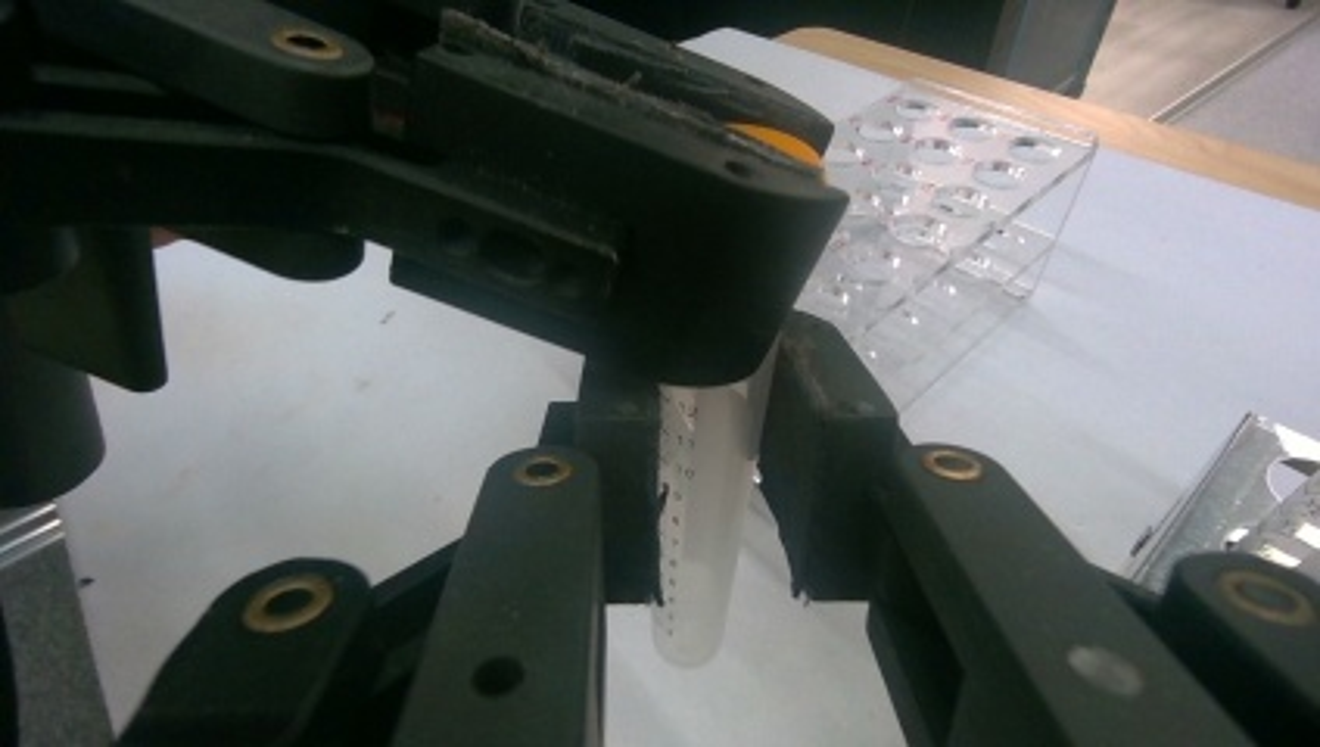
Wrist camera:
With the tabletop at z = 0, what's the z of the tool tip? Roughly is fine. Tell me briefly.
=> I'd estimate 104 millimeters.
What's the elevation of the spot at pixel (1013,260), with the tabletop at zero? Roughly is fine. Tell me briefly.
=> It's 23 millimeters up.
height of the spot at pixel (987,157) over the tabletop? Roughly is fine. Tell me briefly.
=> It's 69 millimeters up.
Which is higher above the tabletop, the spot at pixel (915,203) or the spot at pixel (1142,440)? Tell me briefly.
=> It's the spot at pixel (915,203).
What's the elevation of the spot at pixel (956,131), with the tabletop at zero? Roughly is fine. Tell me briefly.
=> Its height is 70 millimeters.
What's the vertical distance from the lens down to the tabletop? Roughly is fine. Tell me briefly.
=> The camera is at 188 millimeters.
